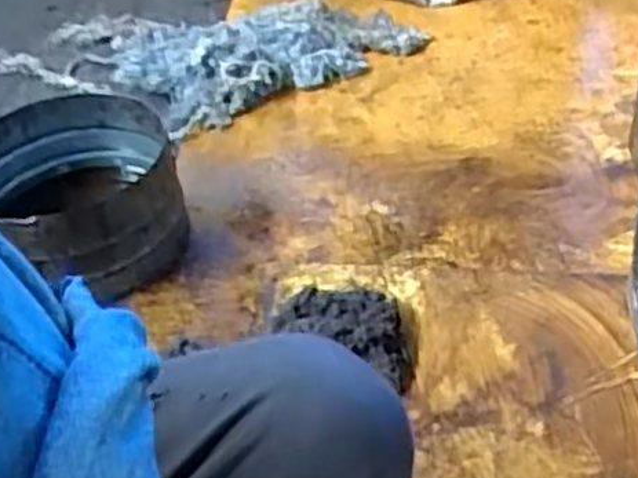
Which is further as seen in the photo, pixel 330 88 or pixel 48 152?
pixel 330 88

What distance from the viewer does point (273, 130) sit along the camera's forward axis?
1.336 metres

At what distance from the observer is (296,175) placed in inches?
48.42

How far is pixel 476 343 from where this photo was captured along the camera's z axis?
1005 mm

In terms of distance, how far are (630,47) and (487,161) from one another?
0.381 m

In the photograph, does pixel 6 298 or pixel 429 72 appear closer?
pixel 6 298

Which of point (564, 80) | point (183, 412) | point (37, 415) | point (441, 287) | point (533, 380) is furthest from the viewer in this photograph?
point (564, 80)

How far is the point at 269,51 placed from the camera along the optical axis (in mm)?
1362

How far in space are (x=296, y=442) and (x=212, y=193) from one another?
80.9 cm

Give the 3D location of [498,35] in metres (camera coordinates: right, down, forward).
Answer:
(0.315, -0.360, 1.497)

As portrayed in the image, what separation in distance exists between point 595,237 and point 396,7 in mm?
606

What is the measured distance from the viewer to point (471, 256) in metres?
1.106

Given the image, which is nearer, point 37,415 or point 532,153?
point 37,415

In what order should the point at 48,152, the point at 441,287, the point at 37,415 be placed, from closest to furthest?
1. the point at 37,415
2. the point at 441,287
3. the point at 48,152

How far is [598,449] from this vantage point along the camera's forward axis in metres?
0.913

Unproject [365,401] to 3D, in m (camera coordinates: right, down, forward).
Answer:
(0.024, 0.082, 0.442)

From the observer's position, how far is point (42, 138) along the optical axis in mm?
1212

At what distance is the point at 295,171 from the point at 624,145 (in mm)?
490

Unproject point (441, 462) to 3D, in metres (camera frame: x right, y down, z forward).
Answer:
(0.126, 0.229, 0.892)

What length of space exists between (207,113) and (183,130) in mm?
41

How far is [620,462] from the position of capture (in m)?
0.903

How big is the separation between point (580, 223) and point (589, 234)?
0.072 feet

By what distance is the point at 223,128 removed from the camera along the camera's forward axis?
132.8 centimetres
